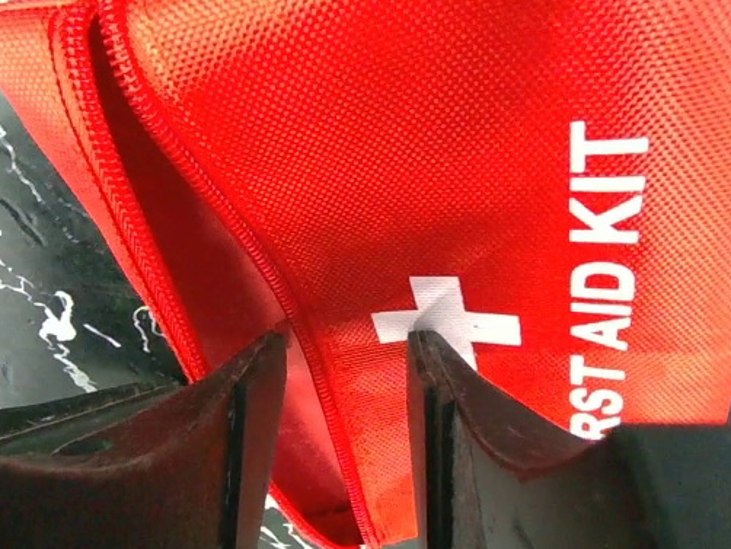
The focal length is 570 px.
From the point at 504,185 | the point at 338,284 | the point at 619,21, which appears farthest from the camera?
the point at 338,284

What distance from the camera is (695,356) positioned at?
0.415 feet

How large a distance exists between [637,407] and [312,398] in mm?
84

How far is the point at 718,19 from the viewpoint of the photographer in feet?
0.282

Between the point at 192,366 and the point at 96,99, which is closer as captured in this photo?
the point at 96,99

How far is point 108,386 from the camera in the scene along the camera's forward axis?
6.96 inches

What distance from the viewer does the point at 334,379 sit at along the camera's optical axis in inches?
5.99

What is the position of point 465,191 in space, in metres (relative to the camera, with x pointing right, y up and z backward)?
(0.019, 0.016, -0.112)

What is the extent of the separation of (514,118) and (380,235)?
3.7cm

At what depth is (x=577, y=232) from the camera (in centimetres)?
11.2

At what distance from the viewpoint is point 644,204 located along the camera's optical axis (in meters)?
0.105

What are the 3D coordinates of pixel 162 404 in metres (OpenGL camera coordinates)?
(-0.033, -0.021, -0.094)

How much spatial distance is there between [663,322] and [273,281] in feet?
0.281

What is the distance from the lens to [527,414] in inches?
3.43

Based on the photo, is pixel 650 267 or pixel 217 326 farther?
pixel 217 326

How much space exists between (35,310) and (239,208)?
0.080 metres

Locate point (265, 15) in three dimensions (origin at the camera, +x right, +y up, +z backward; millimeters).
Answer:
(-16, 42, -93)

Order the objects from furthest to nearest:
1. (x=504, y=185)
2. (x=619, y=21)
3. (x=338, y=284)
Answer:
(x=338, y=284) > (x=504, y=185) > (x=619, y=21)

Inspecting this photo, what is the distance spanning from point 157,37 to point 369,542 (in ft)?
0.557

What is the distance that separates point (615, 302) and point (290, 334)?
0.250 ft

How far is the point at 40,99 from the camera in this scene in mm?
101

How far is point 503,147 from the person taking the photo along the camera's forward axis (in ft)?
0.342
